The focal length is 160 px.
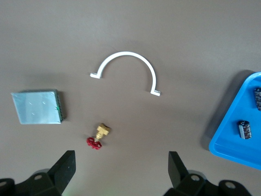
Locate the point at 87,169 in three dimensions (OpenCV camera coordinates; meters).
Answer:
(-0.159, 0.250, 0.562)

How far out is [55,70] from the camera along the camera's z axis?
45.9 centimetres

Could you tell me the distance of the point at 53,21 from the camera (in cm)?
41.9

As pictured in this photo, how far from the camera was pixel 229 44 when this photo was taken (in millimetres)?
406

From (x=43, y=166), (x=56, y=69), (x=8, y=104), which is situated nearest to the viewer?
(x=56, y=69)

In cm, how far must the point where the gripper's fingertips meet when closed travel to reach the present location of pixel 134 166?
41.5

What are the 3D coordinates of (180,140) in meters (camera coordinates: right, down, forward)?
(0.156, 0.130, 0.500)

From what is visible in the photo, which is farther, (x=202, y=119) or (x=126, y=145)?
(x=126, y=145)

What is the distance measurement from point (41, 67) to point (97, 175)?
1.331 ft

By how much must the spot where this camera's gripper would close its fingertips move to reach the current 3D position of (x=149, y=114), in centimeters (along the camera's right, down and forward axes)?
(6.4, -1.9, 31.5)

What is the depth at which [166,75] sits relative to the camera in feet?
1.446

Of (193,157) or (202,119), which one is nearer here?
(202,119)

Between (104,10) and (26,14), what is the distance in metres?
0.212

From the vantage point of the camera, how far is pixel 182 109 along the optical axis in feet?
1.536

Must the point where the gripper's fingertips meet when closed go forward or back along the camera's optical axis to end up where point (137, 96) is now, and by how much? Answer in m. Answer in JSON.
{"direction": "forward", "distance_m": 0.301}

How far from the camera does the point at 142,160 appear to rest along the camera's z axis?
53.3 centimetres

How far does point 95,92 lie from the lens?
1.546 ft

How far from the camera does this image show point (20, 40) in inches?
17.32

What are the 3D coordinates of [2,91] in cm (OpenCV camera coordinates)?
(-40.5, -2.7, 49.1)

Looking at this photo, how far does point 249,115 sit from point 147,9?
0.414 metres

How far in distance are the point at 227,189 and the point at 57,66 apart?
1.568ft

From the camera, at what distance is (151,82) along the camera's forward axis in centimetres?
45.0

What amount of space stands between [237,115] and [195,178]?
0.447m

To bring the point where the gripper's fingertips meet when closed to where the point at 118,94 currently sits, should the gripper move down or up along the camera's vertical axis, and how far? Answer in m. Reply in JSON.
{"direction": "up", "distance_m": 0.076}

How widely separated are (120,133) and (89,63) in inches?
9.23

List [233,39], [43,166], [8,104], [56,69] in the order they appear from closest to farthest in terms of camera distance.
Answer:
[233,39] < [56,69] < [8,104] < [43,166]

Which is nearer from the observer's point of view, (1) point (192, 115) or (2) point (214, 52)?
(2) point (214, 52)
